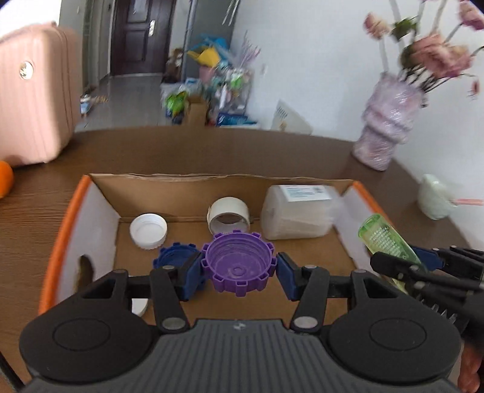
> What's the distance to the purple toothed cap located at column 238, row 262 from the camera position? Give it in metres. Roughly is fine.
Maybe 0.14 metres.
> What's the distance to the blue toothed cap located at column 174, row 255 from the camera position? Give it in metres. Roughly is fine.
Maybe 0.20 metres.
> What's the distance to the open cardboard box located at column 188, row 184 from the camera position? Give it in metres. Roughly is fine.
Maybe 0.22 metres.
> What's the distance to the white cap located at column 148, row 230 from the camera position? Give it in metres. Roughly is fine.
Maybe 0.22 metres.
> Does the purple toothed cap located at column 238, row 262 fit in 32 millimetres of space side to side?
No.
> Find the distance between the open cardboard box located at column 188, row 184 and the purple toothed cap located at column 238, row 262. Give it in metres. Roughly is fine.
Somewhere around 0.11 metres.
